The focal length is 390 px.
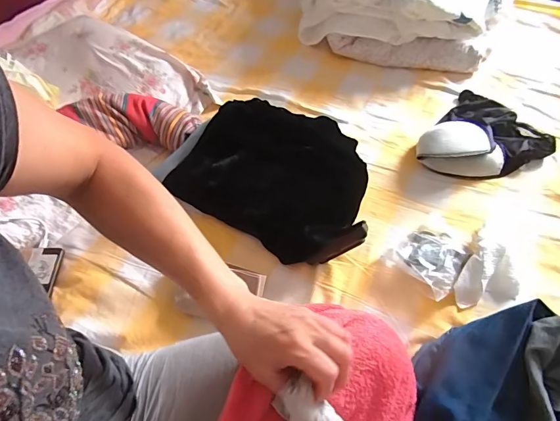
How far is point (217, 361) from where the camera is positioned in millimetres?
432

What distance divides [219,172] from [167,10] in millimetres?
653

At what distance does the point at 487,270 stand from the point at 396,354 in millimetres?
251

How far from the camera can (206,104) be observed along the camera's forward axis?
0.843m

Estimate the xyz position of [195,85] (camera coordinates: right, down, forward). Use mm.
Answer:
(-182, -268, 833)

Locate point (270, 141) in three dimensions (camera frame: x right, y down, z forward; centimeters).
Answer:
(-1.6, -11.9, 66.2)

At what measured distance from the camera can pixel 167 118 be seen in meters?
0.732

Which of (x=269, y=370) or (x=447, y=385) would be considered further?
(x=447, y=385)

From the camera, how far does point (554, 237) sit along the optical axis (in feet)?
2.044

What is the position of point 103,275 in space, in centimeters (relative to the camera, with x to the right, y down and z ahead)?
(-27.8, 10.3, 61.0)

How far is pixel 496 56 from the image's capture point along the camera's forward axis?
0.915 meters

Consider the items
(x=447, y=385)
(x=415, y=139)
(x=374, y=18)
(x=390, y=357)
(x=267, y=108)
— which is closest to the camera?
(x=390, y=357)

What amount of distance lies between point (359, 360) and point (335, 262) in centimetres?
23.0

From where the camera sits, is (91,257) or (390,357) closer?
(390,357)

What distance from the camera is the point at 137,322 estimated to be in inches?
22.24

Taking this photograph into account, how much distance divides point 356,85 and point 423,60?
16.9 cm

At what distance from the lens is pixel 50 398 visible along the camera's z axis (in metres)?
0.264

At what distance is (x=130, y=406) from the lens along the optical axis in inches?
15.37

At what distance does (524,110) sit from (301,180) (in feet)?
1.729

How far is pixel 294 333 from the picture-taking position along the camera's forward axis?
1.130ft

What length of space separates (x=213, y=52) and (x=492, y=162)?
0.676 meters

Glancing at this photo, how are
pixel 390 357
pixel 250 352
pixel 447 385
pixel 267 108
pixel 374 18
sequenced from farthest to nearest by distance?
pixel 374 18, pixel 267 108, pixel 447 385, pixel 390 357, pixel 250 352

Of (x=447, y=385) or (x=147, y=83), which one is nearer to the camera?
(x=447, y=385)
